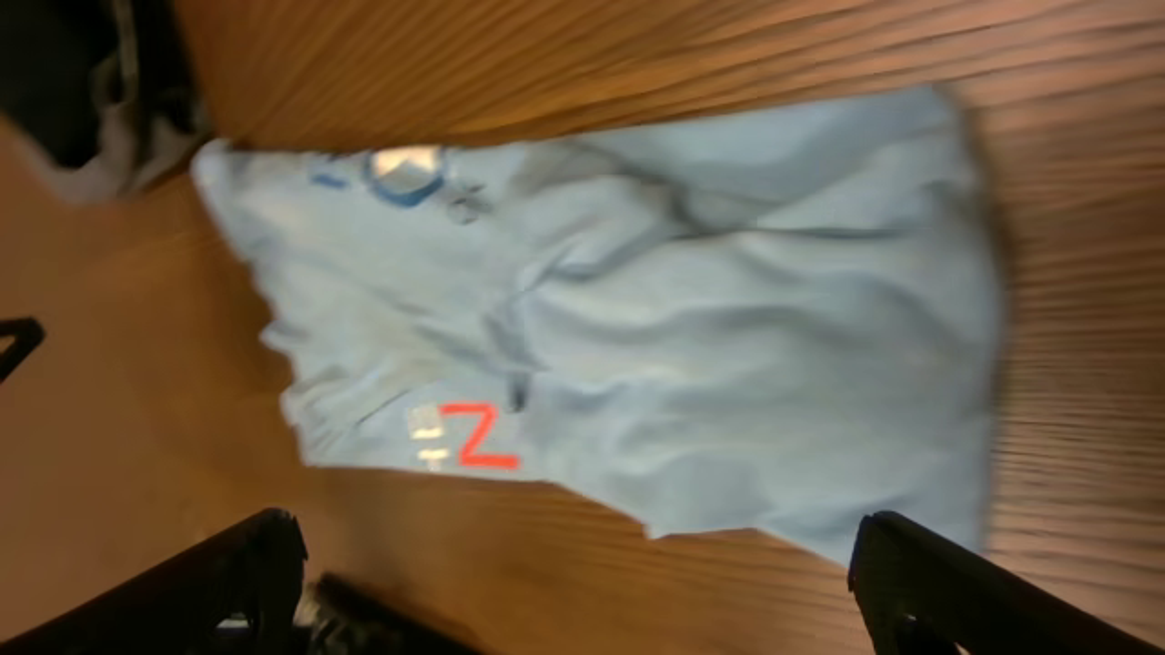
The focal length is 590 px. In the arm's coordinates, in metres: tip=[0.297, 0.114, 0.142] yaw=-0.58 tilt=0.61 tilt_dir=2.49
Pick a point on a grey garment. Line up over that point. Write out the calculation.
Grey garment: pixel (705, 301)
Where the gripper would land: (801, 316)
Offset right in the picture: about -0.032 m
Offset up in the picture: about -0.001 m
Picture right, in the arm's axes = (cos(yaw), sin(yaw)) = (cos(-0.58), sin(-0.58)) = (0.836, -0.548)
Picture up, in the arm's axes = (-sin(yaw), cos(yaw)) = (0.548, 0.836)
Move = offset right * picture right + offset up * picture up = -0.032 * (0.836, -0.548) + (-0.001) * (0.548, 0.836) = (-0.027, 0.017) m
Target = tip + move = (0.297, 0.114) + (-0.027, 0.017) = (0.270, 0.131) m
Distance to move = sqrt((-0.027)^2 + 0.017^2) = 0.032 m
Lined up to begin with (within 0.02 m)? 0.032 >= 0.02, so no
